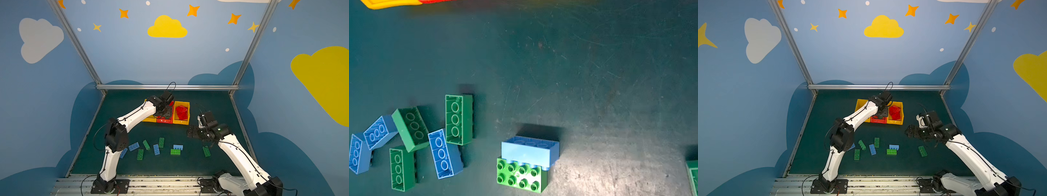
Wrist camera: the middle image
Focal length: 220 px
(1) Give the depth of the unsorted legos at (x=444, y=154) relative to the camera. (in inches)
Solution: 12.2 in
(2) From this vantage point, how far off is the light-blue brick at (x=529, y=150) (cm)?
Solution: 24.4 cm
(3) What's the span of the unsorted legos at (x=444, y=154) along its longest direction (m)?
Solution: 0.066 m
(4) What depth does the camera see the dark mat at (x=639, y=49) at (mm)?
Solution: 225 mm
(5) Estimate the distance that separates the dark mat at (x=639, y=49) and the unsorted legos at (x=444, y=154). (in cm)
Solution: 28.6 cm
